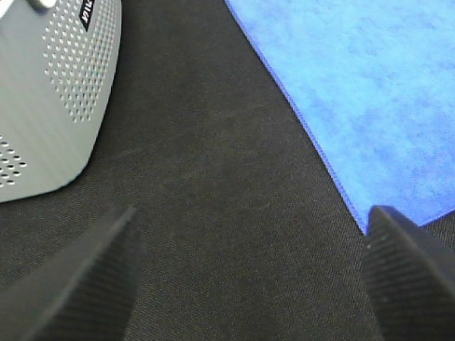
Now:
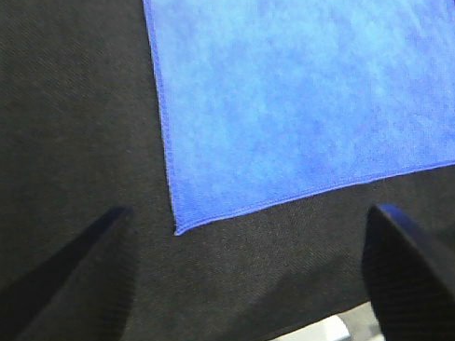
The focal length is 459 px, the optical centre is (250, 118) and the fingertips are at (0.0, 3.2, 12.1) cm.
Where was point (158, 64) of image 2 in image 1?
[316, 142]
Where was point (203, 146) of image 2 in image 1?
[369, 183]
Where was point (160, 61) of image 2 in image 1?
[317, 140]
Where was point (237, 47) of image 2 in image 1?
[369, 113]
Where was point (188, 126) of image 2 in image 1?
[352, 173]
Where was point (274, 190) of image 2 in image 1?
[446, 200]
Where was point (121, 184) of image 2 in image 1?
[318, 223]
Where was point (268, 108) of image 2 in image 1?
[413, 143]
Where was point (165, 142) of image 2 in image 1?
[339, 188]
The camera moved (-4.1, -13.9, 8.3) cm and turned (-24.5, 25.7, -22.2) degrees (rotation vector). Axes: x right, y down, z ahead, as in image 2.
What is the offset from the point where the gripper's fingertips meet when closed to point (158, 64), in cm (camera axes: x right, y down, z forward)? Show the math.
Same point in image 1: (316, 142)
Lens distortion: small
Without the rotation = (316, 142) rotated by (24.5, -25.7, 22.2) degrees = (131, -81)
Disparity in y = -81 − 64 = -145 px
Pixels from centre = -81 − 118 = -199 px
Depth = (focal length × move down − pixels from centre × move ahead) ÷ disparity = (459 × (-13.9) − (-199) × 8.3) ÷ (-145) = (-6380.1 − (-1651.7)) ÷ (-145) = -4728.4 ÷ (-145) = 32.6 cm
Right of the camera = (x − centre x) × depth ÷ focal length = (158 − 250) × 32.6 ÷ 459 = -6.5 cm
Down from the camera = (y − centre y) × depth ÷ focal length = (64 − 118) × 32.6 ÷ 459 = -3.8 cm
Offset = (right, down, depth) − fingertips = (-6.5, -3.8, 32.6) − (0.0, 3.2, 12.1) = (-6.5, -7.0, 20.5) cm
Between the fingers? no
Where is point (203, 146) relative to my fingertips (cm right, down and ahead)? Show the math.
Same point in image 1: (369, 183)
Lens distortion: small
Without the rotation = (369, 183) rotated by (24.5, -25.7, 22.2) degrees = (167, -15)
Disparity in y = -15 − 146 = -161 px
Pixels from centre = -15 − 118 = -133 px
Depth = (focal length × move down − pixels from centre × move ahead) ÷ disparity = (459 × (-13.9) − (-133) × 8.3) ÷ (-161) = (-6380.1 − (-1103.9)) ÷ (-161) = -5276.2 ÷ (-161) = 32.8 cm
Right of the camera = (x − centre x) × depth ÷ focal length = (203 − 250) × 32.8 ÷ 459 = -3.4 cm
Down from the camera = (y − centre y) × depth ÷ focal length = (146 − 118) × 32.8 ÷ 459 = 2.0 cm
Offset = (right, down, depth) − fingertips = (-3.4, 2.0, 32.8) − (0.0, 3.2, 12.1) = (-3.4, -1.2, 20.7) cm
Between the fingers? no
